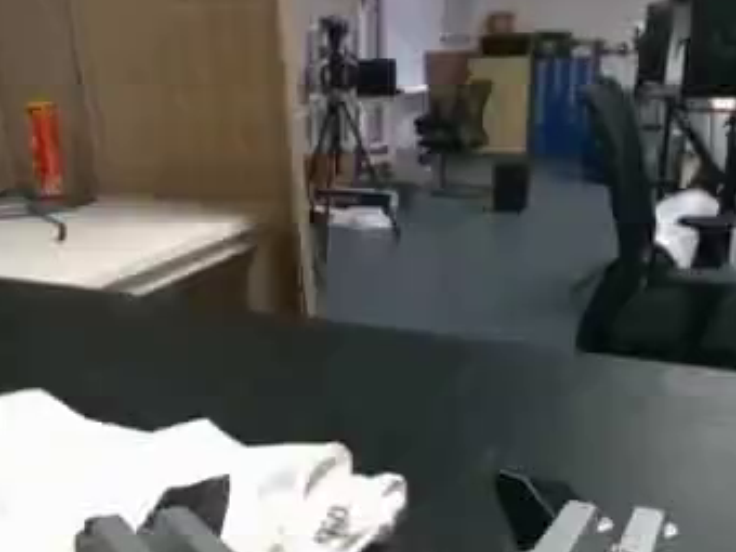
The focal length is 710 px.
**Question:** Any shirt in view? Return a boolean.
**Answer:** true

